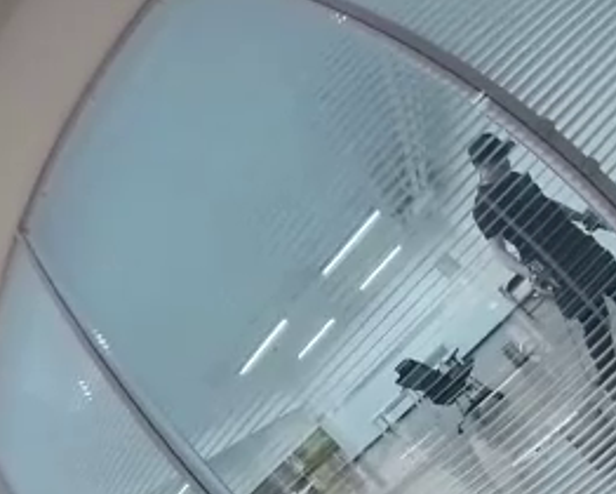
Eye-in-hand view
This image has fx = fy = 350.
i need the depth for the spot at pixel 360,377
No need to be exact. 24 in
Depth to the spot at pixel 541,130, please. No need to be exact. 22 in
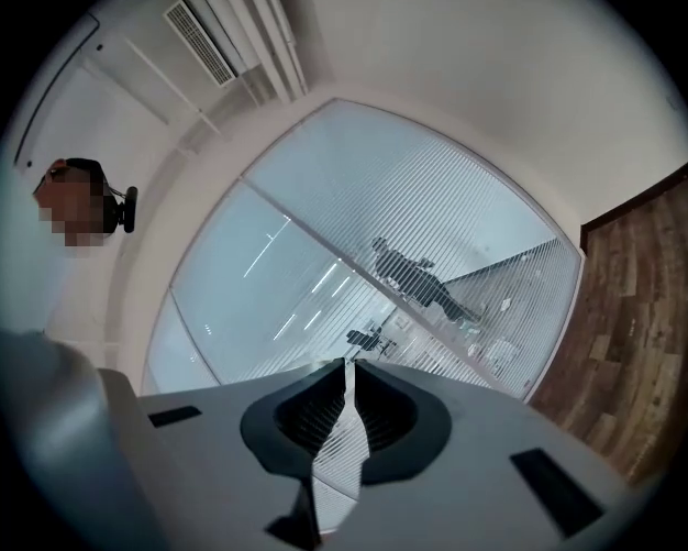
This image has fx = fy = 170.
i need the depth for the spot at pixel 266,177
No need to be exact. 35 in
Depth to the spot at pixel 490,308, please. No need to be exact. 22 in
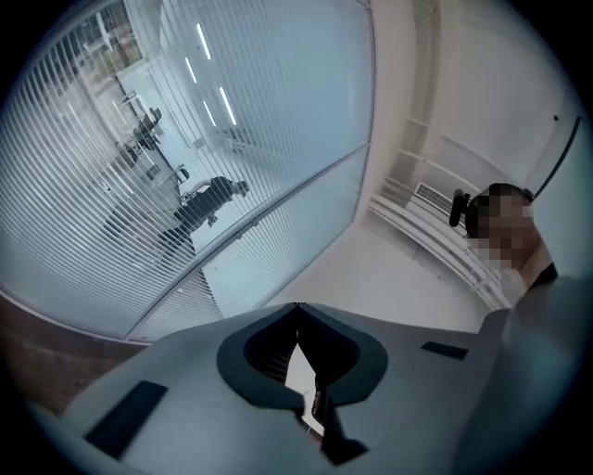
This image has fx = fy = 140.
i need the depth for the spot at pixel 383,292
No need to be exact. 62 in
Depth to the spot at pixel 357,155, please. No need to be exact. 36 in
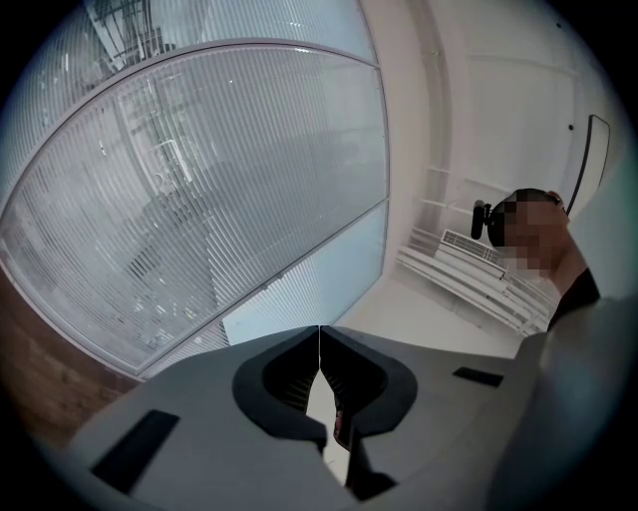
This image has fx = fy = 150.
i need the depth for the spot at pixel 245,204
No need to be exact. 21 in
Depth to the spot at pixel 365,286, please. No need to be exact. 62 in
